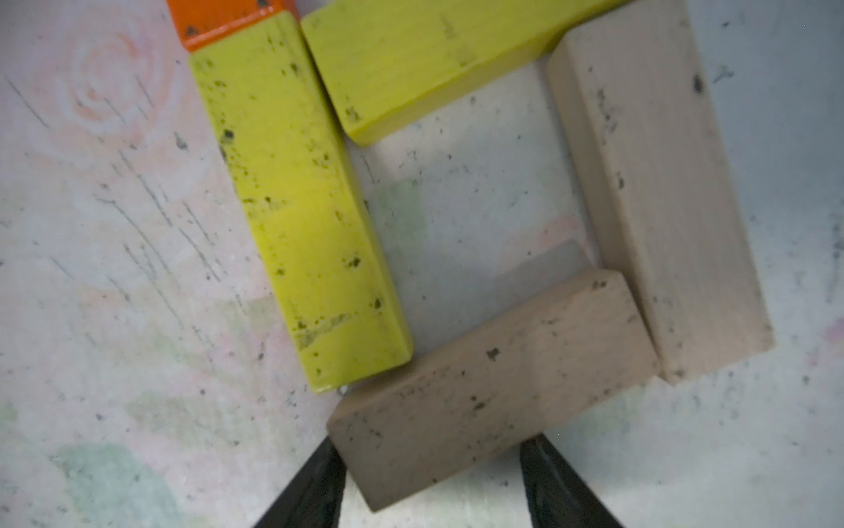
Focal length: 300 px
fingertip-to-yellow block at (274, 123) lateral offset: 4.0cm left
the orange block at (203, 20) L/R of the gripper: Left
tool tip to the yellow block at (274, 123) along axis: 2.2cm
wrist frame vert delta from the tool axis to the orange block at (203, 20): 10.8cm up
